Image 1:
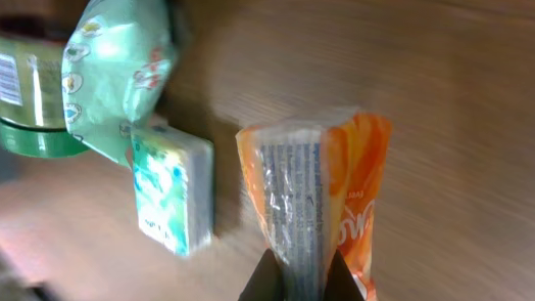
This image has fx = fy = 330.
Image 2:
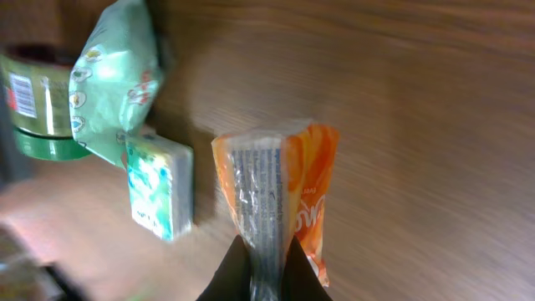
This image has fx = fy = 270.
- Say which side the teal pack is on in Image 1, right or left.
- left
